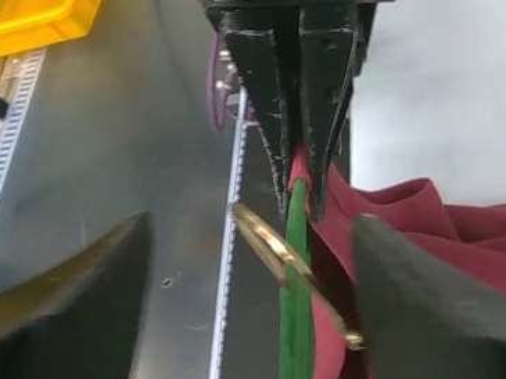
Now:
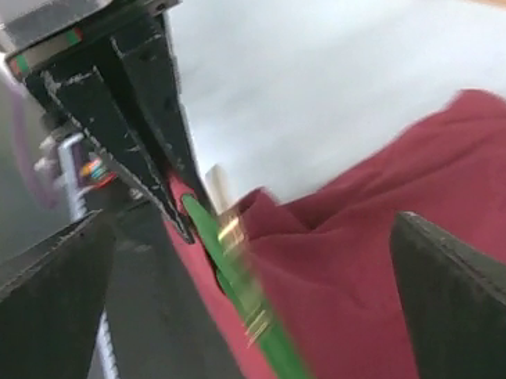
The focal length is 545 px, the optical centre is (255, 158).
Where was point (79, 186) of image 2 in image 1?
[246, 118]
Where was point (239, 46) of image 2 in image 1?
[452, 29]
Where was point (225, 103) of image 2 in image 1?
[417, 84]
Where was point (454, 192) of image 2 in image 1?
out of view
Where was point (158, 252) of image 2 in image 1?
hidden
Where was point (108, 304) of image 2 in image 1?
[239, 238]
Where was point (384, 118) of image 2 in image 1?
out of view
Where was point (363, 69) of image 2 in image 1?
out of view
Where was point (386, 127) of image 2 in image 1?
out of view
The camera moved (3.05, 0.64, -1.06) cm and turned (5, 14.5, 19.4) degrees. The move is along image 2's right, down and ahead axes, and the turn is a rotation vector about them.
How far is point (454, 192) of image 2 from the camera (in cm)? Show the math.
Match in image 1: out of view, so can't triangulate
Estimated depth: about 43.3 cm
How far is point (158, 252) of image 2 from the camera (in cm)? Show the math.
Match in image 1: hidden, so can't triangulate
Estimated depth: about 54.3 cm
